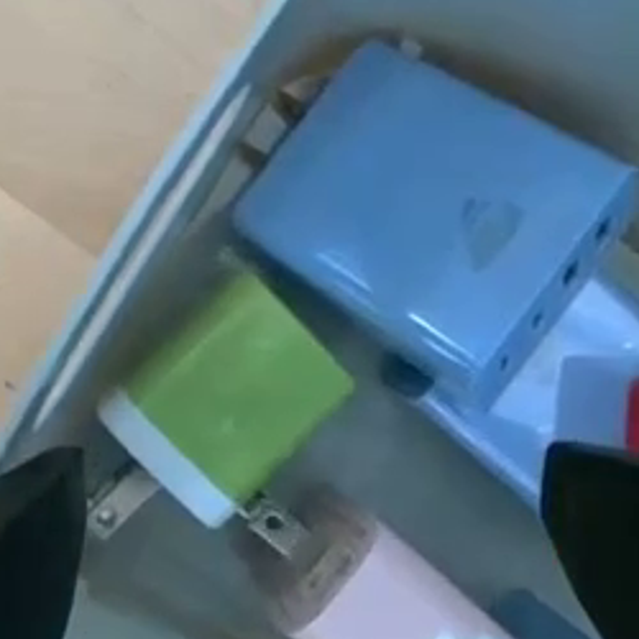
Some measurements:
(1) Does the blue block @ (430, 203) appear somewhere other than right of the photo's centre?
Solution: no
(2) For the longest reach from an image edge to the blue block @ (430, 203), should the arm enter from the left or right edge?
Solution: left
